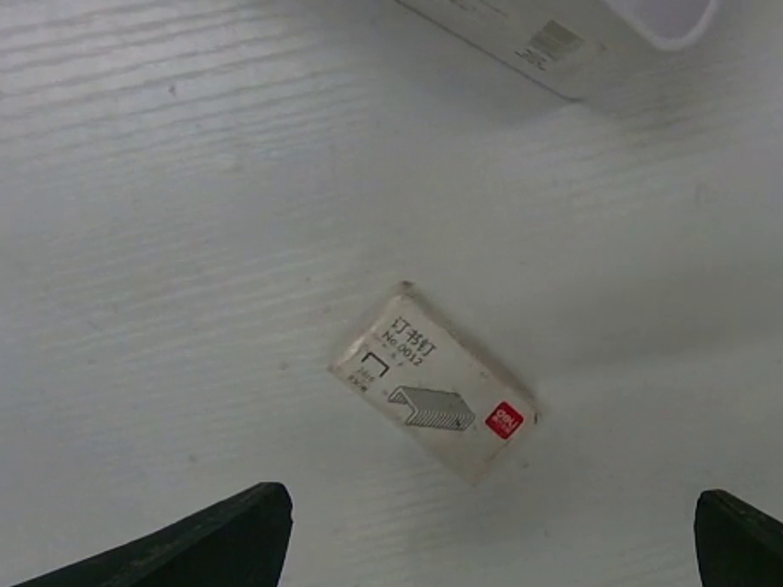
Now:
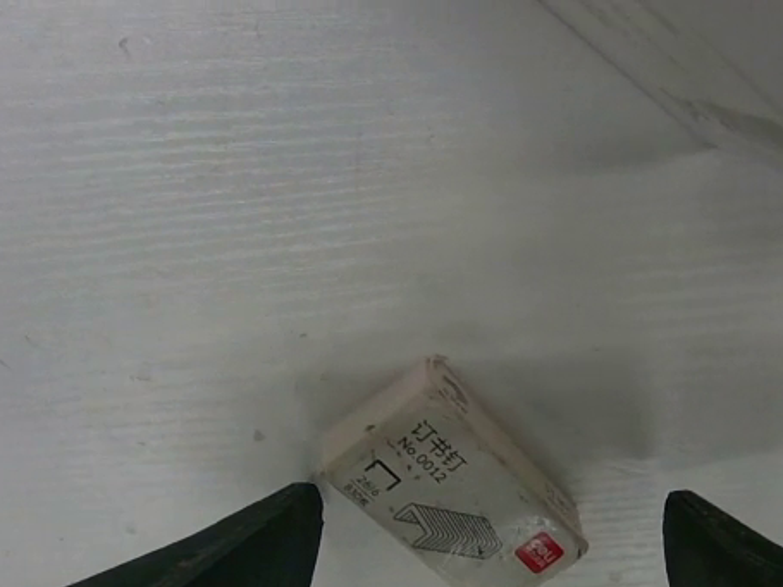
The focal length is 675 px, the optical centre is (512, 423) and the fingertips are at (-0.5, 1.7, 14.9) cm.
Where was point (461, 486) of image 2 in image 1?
[435, 368]
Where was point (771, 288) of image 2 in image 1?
[642, 201]
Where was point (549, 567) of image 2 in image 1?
[514, 432]
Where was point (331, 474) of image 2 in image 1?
[337, 368]
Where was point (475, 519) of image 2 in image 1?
[450, 395]
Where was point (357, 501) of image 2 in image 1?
[358, 390]
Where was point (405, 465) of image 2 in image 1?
[390, 354]
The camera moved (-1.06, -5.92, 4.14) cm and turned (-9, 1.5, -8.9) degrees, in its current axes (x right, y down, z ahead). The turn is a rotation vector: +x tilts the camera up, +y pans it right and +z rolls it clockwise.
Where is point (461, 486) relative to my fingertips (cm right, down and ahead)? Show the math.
Same point in image 1: (435, 368)
Lens distortion: small
Without the rotation = (435, 368) rotated by (9, -1.5, 8.9) degrees = (433, 246)
Shift in y = 246 - 486 = -240 px
Pixels from centre = 246 - 423 = -177 px
Depth = (focal length * move down - pixels from centre * move ahead) / shift = (675 * (-5.92) - (-177) * 4.14) / (-240) = (-3996 - (-732.78)) / (-240) = -3263.22 / (-240) = 13.6 cm
Right of the camera = (x - centre x) * depth / focal length = (461 - 512) * 13.6 / 675 = -1.0 cm
Down from the camera = (y - centre y) * depth / focal length = (486 - 423) * 13.6 / 675 = 1.3 cm
Offset = (right, down, depth) - fingertips = (-1.0, 1.3, 13.6) - (-0.5, 1.7, 14.9) = (-0.5, -0.4, -1.3) cm
Would closing now pinch that exact spot? maybe
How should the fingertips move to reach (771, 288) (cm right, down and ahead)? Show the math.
Same point in image 1: (642, 201)
Lens distortion: small
Without the rotation = (642, 201) rotated by (9, -1.5, 8.9) degrees = (675, 102)
Shift in y = 102 - 288 = -186 px
Pixels from centre = 102 - 423 = -321 px
Depth = (focal length * move down - pixels from centre * move ahead) / shift = (675 * (-5.92) - (-321) * 4.14) / (-186) = (-3996 - (-1328.94)) / (-186) = -2667.06 / (-186) = 14.3 cm
Right of the camera = (x - centre x) * depth / focal length = (771 - 512) * 14.3 / 675 = 5.5 cm
Down from the camera = (y - centre y) * depth / focal length = (288 - 423) * 14.3 / 675 = -2.9 cm
Offset = (right, down, depth) - fingertips = (5.5, -2.9, 14.3) - (-0.5, 1.7, 14.9) = (6.0, -4.6, -0.6) cm
Would closing now pinch that exact spot? no
